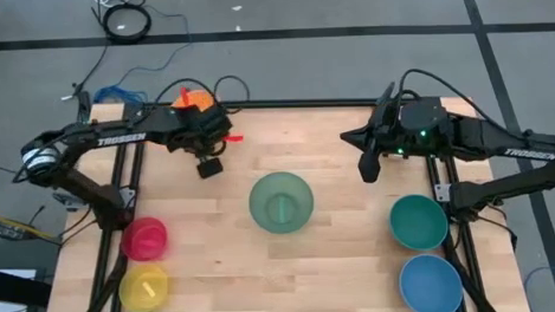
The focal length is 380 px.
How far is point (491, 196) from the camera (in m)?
0.860
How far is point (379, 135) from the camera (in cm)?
69.8
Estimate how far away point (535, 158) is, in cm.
68.5
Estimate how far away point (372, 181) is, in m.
0.743
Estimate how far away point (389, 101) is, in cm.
78.9
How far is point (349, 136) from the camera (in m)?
0.801
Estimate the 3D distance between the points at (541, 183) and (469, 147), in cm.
24.6
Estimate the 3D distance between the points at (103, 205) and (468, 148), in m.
0.791
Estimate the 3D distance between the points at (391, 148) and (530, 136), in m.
0.242
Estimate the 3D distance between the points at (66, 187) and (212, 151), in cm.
33.5
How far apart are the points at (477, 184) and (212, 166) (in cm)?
64.3
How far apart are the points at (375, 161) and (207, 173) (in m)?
0.428
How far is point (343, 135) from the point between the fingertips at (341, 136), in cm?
1.1
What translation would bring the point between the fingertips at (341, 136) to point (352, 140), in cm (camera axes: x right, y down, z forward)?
1.8, 0.9, -2.6
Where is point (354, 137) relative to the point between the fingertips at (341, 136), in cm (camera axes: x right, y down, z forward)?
2.2, 0.4, -3.3
